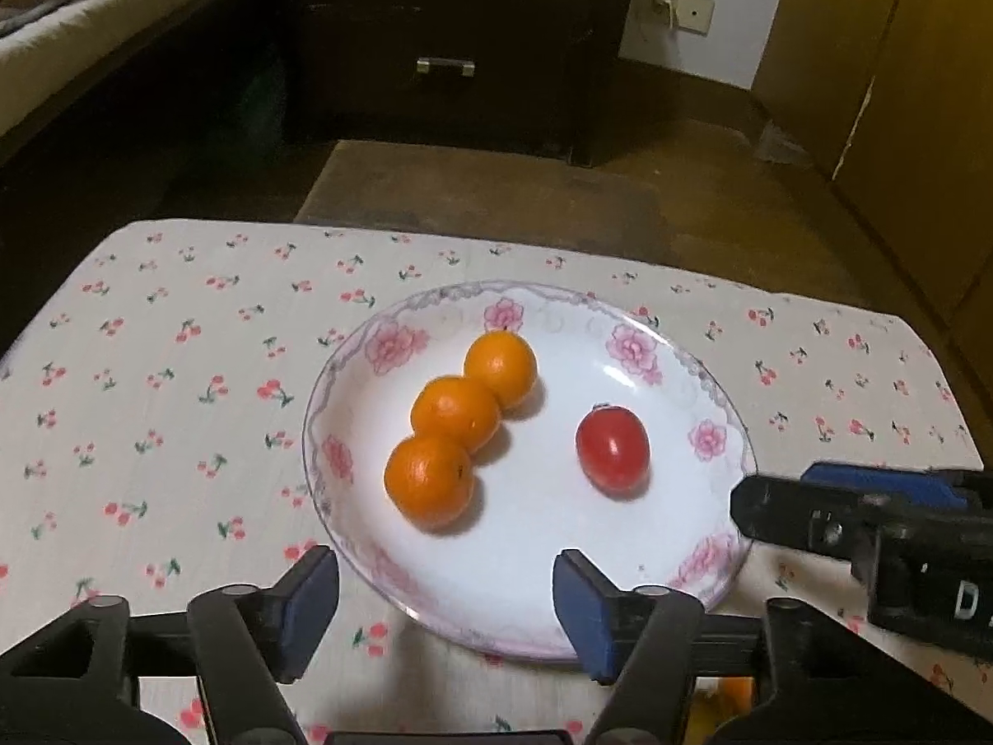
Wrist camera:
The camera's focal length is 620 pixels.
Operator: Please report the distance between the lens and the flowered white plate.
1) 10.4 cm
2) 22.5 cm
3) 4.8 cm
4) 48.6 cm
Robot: 2
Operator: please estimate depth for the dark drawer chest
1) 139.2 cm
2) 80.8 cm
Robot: 2
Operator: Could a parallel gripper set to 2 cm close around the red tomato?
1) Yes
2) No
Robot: 2
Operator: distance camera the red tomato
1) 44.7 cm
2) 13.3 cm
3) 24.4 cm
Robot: 3
